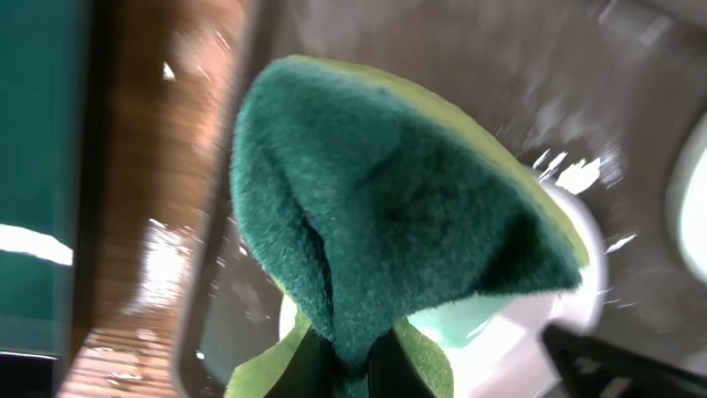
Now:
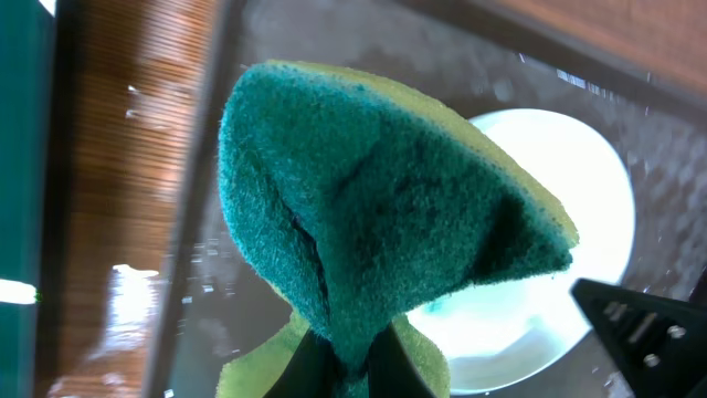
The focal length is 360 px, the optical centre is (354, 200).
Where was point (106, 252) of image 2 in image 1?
[142, 206]
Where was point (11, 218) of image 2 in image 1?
[51, 164]
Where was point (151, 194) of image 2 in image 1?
[189, 147]
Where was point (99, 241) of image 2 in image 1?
[136, 194]
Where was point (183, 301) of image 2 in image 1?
[218, 262]
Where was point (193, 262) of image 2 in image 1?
[230, 220]
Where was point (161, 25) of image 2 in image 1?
out of view
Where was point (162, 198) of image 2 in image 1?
[199, 153]
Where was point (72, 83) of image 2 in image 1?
[112, 22]
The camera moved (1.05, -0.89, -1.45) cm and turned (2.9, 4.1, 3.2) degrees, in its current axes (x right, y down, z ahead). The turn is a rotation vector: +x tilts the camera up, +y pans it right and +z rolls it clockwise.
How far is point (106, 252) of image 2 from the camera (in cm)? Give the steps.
Match in image 1: (142, 206)
Lens distortion: small
With the camera's turn undone = (142, 206) rotated by (-2.9, -4.1, -3.2) degrees = (106, 238)
Disparity in y = 238 - 252 = -14 px
Pixels from centre = 238 - 200 = 38 px
Depth = (focal length * move down - pixels from centre * move ahead) / disparity = (360 * (-0.89) - 38 * (-1.45)) / (-14) = (-320.4 - (-55.1)) / (-14) = -265.3 / (-14) = 18.9 cm
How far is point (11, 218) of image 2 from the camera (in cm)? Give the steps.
Match in image 1: (51, 164)
Lens distortion: small
With the camera's turn undone = (51, 164) rotated by (-2.9, -4.1, -3.2) degrees = (4, 199)
Disparity in y = 199 - 218 = -19 px
Pixels from centre = 199 - 200 = -1 px
Depth = (focal length * move down - pixels from centre * move ahead) / disparity = (360 * (-0.89) - (-1) * (-1.45)) / (-19) = (-320.4 - 1.45) / (-19) = -321.85 / (-19) = 16.9 cm
